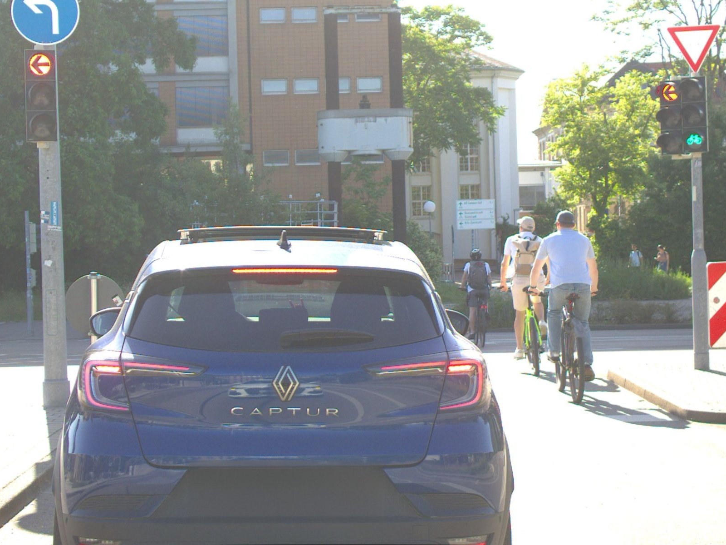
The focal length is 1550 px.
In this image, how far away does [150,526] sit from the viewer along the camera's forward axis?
5605 mm

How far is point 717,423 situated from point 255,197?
28.5 metres

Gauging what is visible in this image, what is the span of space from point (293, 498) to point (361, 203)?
5839cm

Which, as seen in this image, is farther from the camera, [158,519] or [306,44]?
[306,44]

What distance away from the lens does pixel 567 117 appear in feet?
258

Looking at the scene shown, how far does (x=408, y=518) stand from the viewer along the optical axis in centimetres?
563

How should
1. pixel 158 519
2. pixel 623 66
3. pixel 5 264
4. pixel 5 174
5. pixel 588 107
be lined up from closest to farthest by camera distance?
pixel 158 519
pixel 5 174
pixel 5 264
pixel 623 66
pixel 588 107

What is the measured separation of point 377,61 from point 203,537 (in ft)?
246

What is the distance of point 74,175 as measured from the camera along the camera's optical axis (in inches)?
2061

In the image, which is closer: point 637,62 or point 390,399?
point 390,399

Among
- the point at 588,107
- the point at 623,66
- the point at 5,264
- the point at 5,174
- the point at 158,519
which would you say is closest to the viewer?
the point at 158,519

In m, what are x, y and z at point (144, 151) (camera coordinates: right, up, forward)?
(-8.97, 4.95, 63.83)

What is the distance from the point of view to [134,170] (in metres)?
63.0

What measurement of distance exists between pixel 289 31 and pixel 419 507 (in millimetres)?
74949

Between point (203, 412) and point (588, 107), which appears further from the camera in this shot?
point (588, 107)

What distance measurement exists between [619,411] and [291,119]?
66.1m

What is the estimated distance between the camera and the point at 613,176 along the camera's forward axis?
251 ft

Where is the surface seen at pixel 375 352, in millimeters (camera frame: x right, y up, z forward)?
(43, -290, 5652)

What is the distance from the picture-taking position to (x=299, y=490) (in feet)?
18.5

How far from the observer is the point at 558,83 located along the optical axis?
78335mm

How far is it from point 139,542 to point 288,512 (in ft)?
1.79

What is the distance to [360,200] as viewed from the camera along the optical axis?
210ft

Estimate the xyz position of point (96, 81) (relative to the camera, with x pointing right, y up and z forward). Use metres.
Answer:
(-9.33, 6.65, 54.26)
